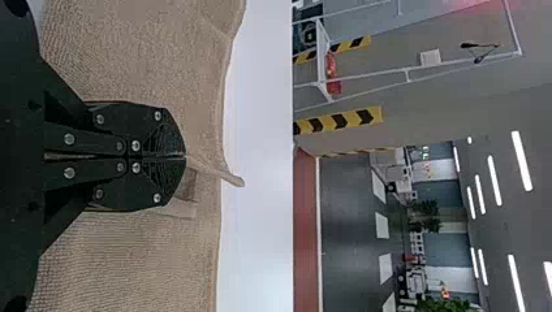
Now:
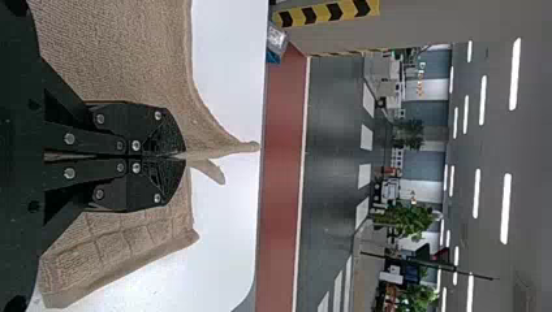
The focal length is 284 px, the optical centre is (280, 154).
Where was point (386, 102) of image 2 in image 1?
[395, 186]
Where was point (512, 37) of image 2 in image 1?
[509, 128]
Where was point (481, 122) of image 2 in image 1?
[498, 202]
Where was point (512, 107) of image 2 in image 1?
[528, 187]
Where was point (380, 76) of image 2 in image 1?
[387, 164]
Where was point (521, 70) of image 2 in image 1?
[526, 152]
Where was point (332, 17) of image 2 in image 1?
[338, 125]
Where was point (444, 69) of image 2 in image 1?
[447, 150]
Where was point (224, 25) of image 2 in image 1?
[254, 221]
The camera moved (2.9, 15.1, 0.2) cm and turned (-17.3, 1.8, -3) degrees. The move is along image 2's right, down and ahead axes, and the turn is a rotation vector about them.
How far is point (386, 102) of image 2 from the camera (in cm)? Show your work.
In image 1: (395, 186)
Lens distortion: small
Without the rotation = (395, 186) rotated by (17.3, -1.8, 3) degrees = (386, 105)
Parallax in y = 105 - 102 = 3 px, too small to triangulate
Depth ≈ 848.1 cm
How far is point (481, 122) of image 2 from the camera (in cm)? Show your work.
In image 1: (498, 202)
Lens distortion: small
Without the rotation = (498, 202) rotated by (17.3, -1.8, 3) degrees = (481, 126)
Parallax in y = 126 - 122 = 4 px, too small to triangulate
Depth ≈ 731.6 cm
